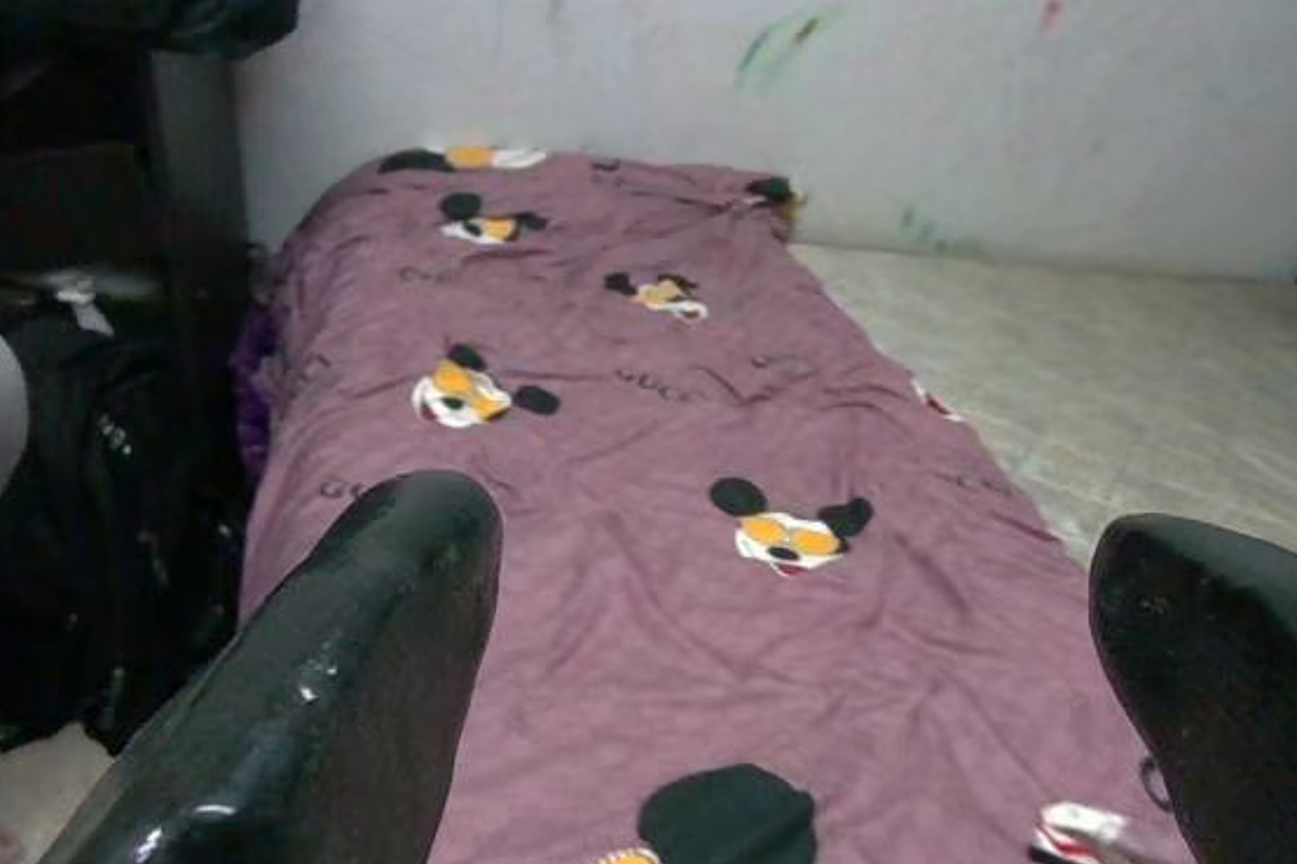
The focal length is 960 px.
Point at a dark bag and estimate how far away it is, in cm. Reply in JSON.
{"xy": [111, 546], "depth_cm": 91.5}
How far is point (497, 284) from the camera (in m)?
1.079
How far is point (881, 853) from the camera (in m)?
0.529
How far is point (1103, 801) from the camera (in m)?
0.588
